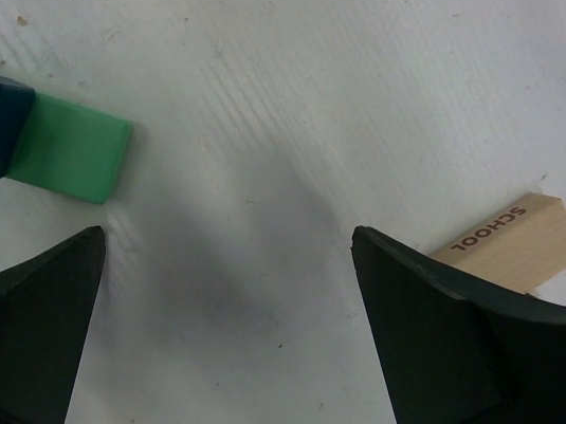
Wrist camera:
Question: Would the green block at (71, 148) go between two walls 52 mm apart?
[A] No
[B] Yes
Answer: B

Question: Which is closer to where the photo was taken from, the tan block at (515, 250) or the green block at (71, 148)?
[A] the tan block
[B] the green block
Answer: B

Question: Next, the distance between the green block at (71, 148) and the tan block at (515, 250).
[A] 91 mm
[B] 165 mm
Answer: B

